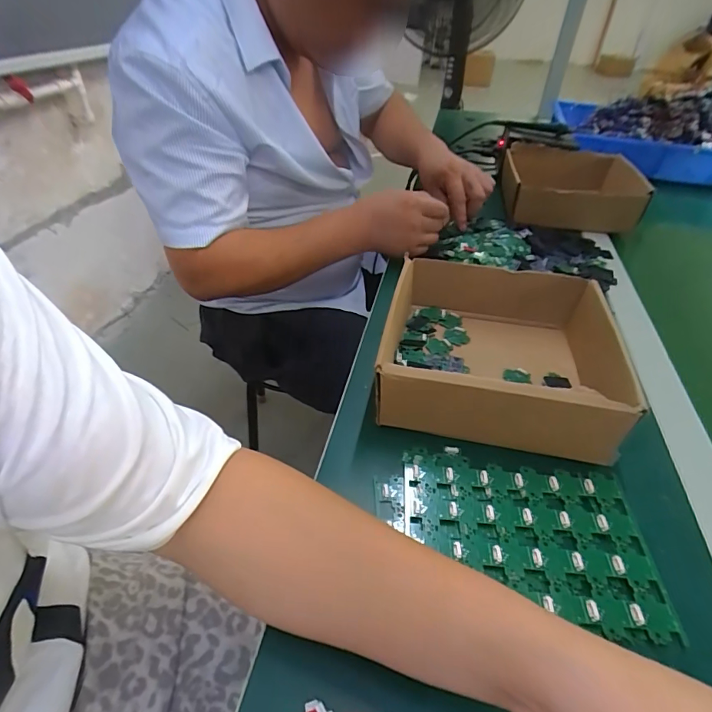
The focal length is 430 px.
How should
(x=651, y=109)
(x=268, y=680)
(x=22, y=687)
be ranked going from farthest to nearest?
(x=651, y=109) → (x=22, y=687) → (x=268, y=680)

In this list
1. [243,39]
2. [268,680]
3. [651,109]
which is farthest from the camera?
[651,109]

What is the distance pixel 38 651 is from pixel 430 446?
0.332 metres

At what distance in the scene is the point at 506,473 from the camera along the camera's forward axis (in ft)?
1.177

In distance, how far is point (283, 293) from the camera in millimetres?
828

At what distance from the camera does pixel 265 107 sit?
0.587m

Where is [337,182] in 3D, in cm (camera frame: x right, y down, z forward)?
(-3.1, -29.1, 72.4)

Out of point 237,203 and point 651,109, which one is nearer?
point 237,203

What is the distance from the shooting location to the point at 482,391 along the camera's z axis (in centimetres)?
34.6

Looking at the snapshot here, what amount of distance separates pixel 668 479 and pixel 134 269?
1.720m

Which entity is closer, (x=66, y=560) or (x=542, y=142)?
(x=66, y=560)

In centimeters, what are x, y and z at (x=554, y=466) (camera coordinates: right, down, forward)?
(16.7, 9.4, 36.5)

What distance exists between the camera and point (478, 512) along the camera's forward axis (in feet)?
1.091

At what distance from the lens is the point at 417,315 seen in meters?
0.520

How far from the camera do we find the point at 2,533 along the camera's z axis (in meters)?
0.254

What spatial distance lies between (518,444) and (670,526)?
12.2 cm

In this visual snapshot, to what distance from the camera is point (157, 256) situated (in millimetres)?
1640

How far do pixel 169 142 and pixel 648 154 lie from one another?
35.37 inches

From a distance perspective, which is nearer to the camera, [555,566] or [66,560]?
[555,566]

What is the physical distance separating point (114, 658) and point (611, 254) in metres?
0.754

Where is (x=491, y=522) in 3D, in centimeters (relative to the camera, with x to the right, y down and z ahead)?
(10.2, 12.5, 32.7)

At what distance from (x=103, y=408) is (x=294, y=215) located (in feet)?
1.866

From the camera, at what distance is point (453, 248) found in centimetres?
64.5
